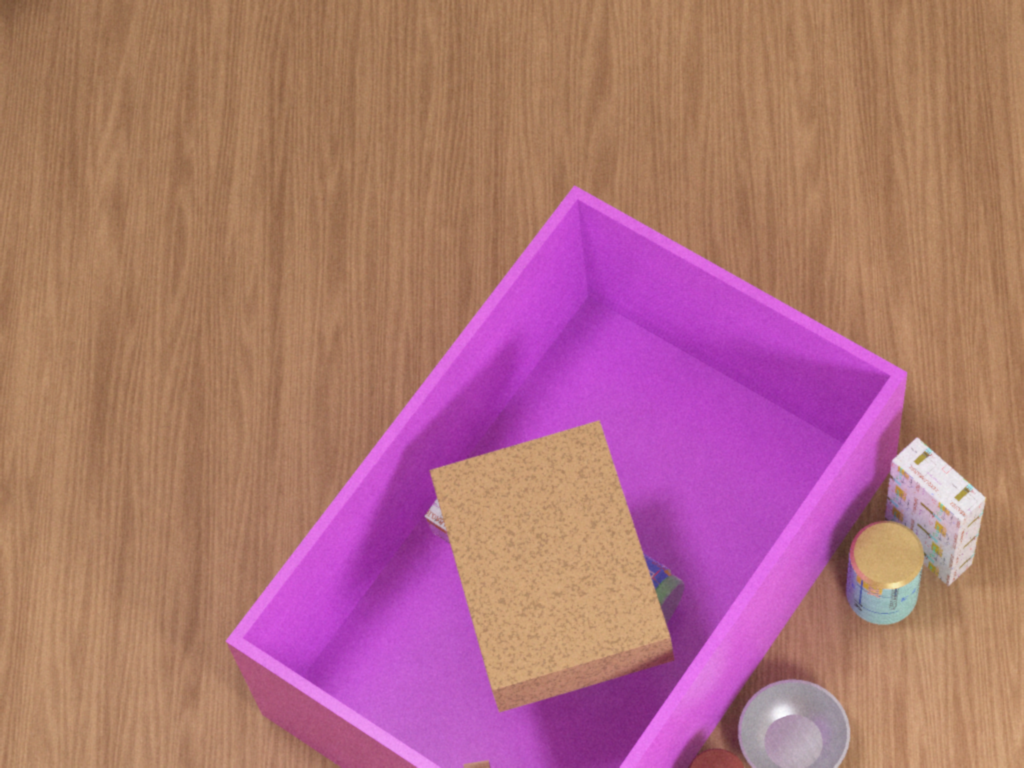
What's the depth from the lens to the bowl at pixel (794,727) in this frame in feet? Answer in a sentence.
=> The scene depth at the bowl at pixel (794,727) is 9.0 ft.
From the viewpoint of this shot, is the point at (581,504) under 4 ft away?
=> No.
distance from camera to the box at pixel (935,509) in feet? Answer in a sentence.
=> The z-distance from the camera to the box at pixel (935,509) is 8.8 ft.
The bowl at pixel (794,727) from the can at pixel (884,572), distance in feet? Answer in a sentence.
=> The actual distance between the bowl at pixel (794,727) and the can at pixel (884,572) is close to 0.6 ft.
